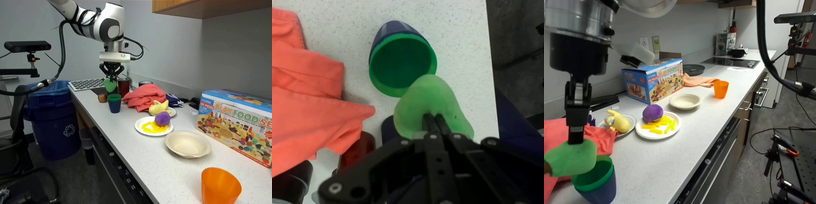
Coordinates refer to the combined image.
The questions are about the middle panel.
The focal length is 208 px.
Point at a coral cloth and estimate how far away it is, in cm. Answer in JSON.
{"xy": [282, 113], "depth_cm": 26.7}
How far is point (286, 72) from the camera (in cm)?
26.5
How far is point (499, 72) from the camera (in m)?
1.44
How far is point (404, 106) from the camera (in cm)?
17.9
